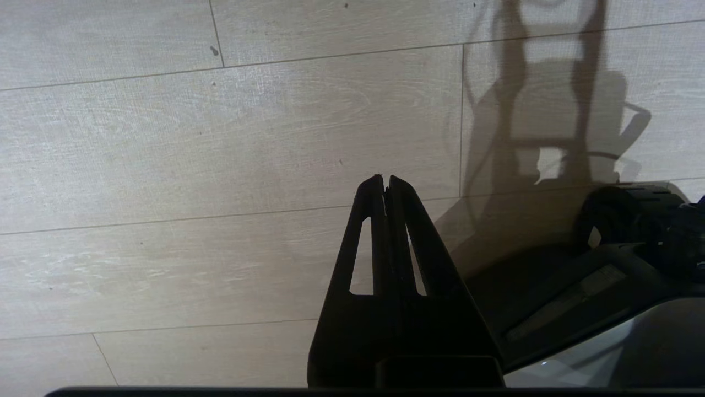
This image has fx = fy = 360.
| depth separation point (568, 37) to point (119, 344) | 205 millimetres |
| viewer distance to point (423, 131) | 456 millimetres |
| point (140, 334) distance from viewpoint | 604 millimetres |
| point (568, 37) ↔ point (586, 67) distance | 43 millimetres |
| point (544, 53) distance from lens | 417 millimetres |
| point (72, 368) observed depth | 644 millimetres |
